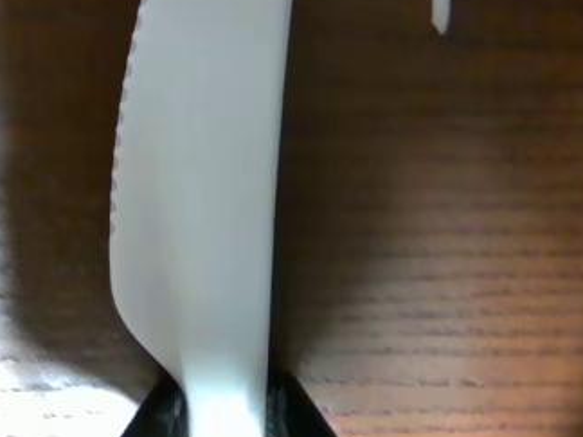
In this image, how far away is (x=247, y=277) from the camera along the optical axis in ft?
0.287

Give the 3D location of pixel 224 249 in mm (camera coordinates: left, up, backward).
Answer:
(10, -4, -85)

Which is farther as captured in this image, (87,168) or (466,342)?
(466,342)

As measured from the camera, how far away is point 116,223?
81mm

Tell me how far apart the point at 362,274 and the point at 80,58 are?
52 mm

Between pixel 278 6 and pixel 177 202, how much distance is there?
3.0 cm

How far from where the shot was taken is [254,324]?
0.297ft

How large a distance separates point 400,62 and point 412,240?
1.07 inches

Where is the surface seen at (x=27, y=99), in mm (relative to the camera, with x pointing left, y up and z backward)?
(35, 16, -73)

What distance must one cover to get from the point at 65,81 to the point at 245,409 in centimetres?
5.8

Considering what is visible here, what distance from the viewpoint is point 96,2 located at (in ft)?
0.232

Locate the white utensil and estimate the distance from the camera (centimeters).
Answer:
(209, 157), 8.0 centimeters

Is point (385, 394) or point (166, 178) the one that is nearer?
point (166, 178)

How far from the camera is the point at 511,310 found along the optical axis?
0.101 m

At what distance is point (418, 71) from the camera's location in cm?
8.3

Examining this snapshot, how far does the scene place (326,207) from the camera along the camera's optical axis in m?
0.088

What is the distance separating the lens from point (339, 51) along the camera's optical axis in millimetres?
79
